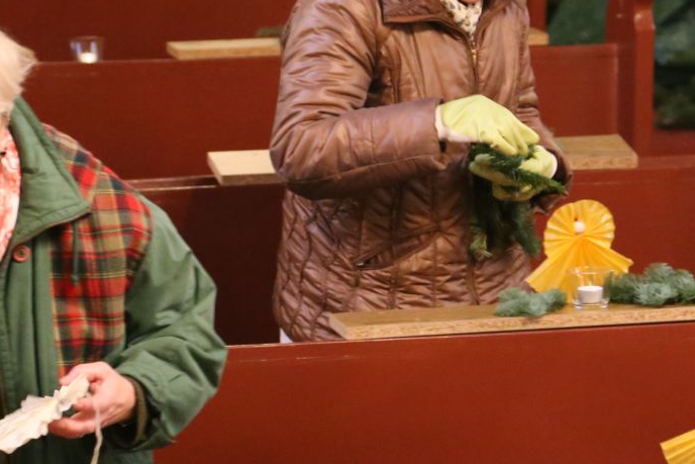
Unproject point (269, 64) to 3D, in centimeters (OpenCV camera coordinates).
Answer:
(-17, -38, 485)

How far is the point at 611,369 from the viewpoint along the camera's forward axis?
336cm

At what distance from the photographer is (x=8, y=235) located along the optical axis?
242 centimetres

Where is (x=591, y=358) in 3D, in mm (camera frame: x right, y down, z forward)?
(381, 198, 3354)

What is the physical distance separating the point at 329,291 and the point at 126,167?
1.52 metres

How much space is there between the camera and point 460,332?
3.32 m

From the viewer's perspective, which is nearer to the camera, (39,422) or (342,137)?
(39,422)

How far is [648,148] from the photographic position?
485 centimetres

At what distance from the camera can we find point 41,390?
8.12 feet

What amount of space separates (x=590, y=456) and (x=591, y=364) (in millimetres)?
153

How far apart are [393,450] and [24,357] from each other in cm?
101

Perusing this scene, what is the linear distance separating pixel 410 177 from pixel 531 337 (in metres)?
0.35

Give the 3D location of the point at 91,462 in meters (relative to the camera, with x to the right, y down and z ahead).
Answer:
(-0.29, 0.27, 2.52)

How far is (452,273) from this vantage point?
341cm

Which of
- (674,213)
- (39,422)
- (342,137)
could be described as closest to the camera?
(39,422)

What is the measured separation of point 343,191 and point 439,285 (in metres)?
0.30

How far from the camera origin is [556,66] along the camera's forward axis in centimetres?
495

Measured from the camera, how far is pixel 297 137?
3.14 metres

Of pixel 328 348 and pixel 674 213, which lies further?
pixel 674 213

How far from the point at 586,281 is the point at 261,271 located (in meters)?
1.03

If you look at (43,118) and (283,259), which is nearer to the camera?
(283,259)

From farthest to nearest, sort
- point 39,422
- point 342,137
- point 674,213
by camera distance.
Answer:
point 674,213 → point 342,137 → point 39,422

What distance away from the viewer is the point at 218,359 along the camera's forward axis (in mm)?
2588
